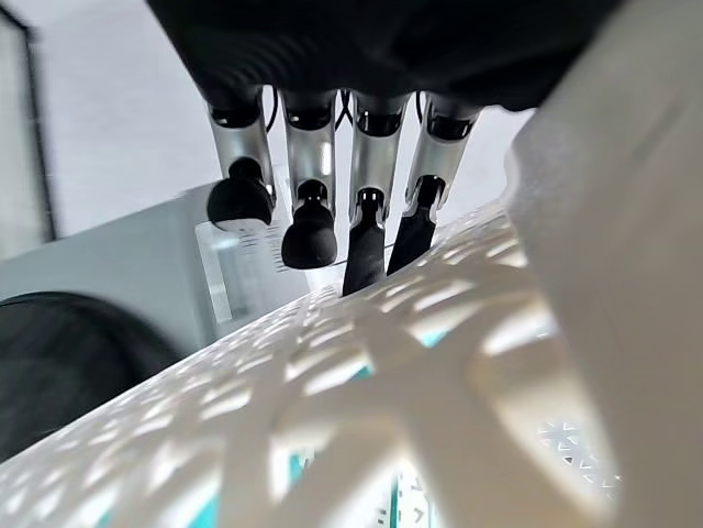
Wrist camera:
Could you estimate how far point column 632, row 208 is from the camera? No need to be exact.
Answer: About 8 centimetres
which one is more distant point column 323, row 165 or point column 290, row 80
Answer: Point column 323, row 165
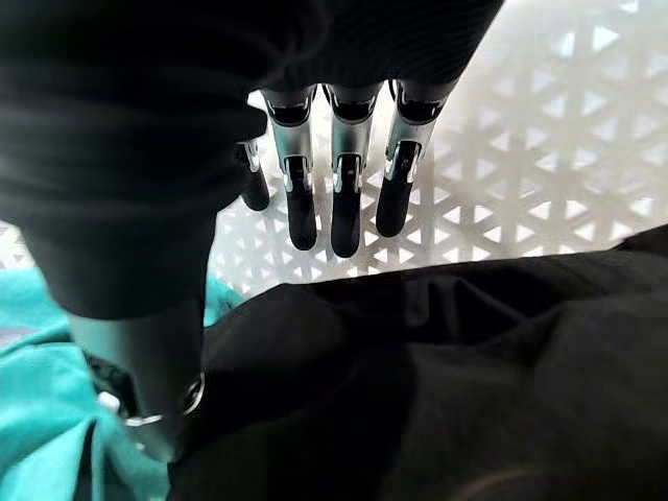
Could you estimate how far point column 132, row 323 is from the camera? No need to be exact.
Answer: About 6 centimetres
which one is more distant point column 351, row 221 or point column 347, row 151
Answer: Point column 351, row 221
